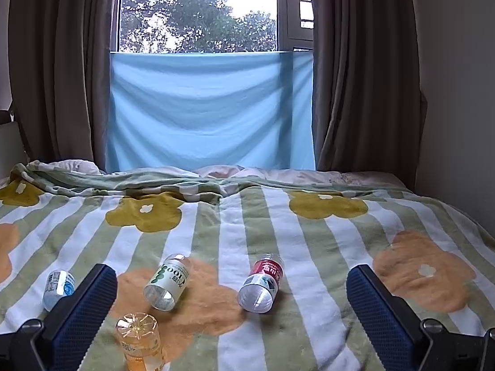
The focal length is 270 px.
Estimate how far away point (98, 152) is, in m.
1.239
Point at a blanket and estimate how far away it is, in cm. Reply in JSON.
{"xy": [274, 353], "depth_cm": 34.8}
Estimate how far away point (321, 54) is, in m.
1.081
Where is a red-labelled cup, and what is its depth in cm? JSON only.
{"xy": [262, 284], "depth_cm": 43.1}
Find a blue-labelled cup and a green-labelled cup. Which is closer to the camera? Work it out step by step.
Blue-labelled cup: pixel (58, 288), depth ≈ 40.4 cm
Green-labelled cup: pixel (168, 282), depth ≈ 45.6 cm
Depths: 40.4 < 45.6
Closer to the camera: blue-labelled cup
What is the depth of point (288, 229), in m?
0.689
